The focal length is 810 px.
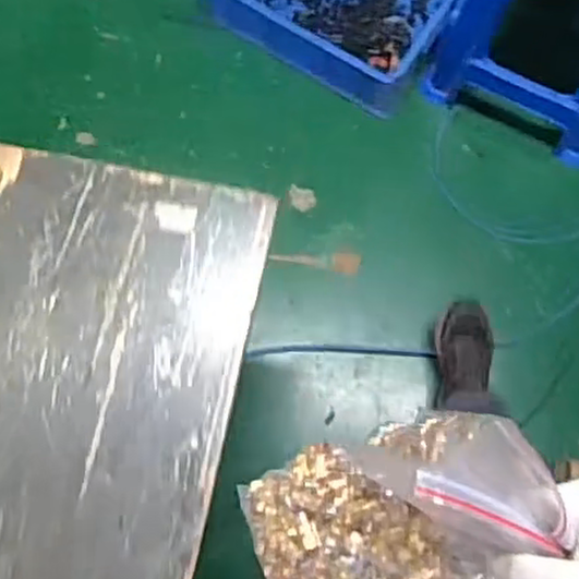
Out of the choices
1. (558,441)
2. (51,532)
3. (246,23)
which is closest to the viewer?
(51,532)

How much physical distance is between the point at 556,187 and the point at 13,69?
118.7cm

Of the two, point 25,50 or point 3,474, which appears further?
point 25,50

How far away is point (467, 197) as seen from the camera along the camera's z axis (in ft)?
5.587

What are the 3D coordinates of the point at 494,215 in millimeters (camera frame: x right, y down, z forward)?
(432, -156, 1683)

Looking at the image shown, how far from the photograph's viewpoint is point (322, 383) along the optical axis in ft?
5.362

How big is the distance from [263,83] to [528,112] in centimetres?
57.2

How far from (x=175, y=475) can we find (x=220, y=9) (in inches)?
46.96

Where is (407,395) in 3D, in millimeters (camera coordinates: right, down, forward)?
(243, 218, 1665)

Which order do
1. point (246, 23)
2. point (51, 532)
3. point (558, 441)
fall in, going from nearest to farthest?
point (51, 532) < point (558, 441) < point (246, 23)

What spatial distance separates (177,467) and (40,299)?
0.767 feet

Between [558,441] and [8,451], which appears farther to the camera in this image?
[558,441]

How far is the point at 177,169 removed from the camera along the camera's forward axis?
1.772 meters

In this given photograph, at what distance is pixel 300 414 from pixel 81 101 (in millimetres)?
824

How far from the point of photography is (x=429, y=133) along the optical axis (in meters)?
1.755

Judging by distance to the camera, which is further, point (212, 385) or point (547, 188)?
point (547, 188)

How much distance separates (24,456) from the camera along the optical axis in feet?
2.763

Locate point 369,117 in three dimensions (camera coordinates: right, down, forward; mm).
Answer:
(173, -374, 1734)

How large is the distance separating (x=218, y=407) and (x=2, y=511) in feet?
0.789

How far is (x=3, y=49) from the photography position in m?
1.758

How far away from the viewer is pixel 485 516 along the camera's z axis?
17.31 inches

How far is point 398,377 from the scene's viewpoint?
1664 millimetres

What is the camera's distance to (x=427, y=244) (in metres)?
1.641
